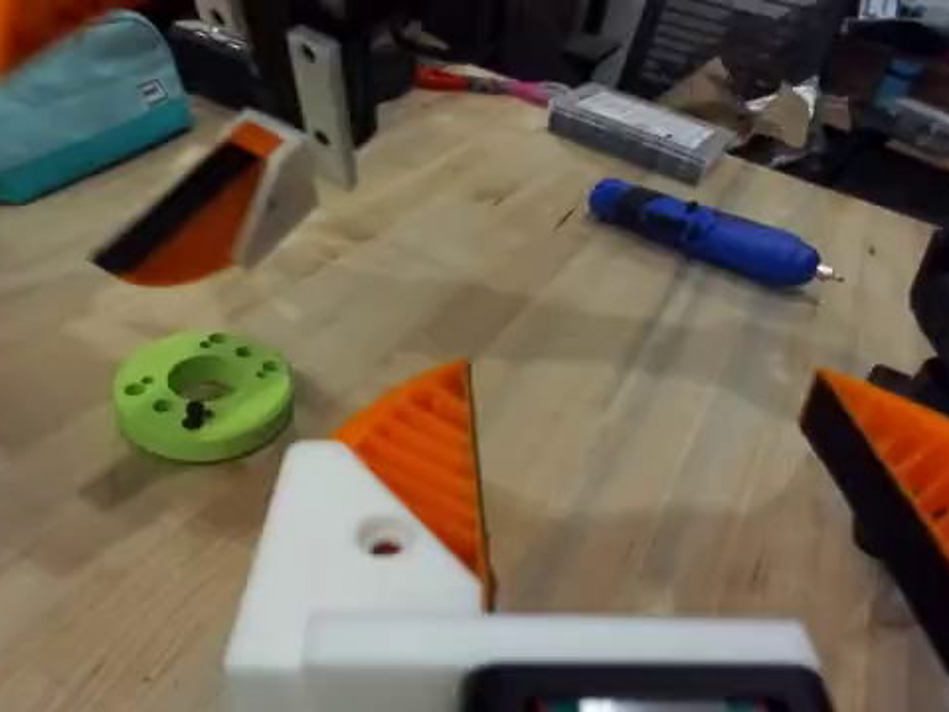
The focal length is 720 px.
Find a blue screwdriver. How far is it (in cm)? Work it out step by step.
Location: (758, 250)
Edge pixels: (590, 196), (843, 280)
Apparent size = sqrt((843 - 590)^2 + (280 - 196)^2) = 267 px
Real size: about 24.0 cm
Distance from the camera = focal length * real size / apparent size = 720 * 24.0 / 267 = 64.7 cm
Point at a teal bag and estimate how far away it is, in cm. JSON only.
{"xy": [12, 137], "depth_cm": 49.7}
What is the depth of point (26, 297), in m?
0.433
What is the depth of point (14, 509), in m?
0.318
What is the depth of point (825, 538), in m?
0.398
